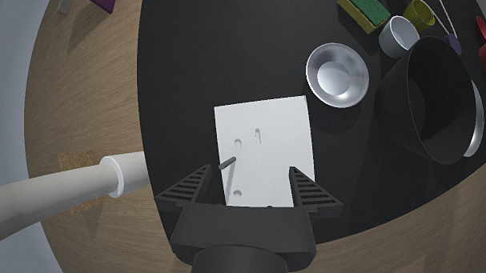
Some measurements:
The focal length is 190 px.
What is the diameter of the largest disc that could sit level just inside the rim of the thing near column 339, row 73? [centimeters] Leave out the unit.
9.9
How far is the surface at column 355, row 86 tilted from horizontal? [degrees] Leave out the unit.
37
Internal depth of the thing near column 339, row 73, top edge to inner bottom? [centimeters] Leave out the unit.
2.4
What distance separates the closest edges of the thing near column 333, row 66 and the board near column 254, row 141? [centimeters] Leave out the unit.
1.3
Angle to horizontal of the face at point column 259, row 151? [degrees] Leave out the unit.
0
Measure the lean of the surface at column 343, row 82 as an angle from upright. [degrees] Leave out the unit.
90
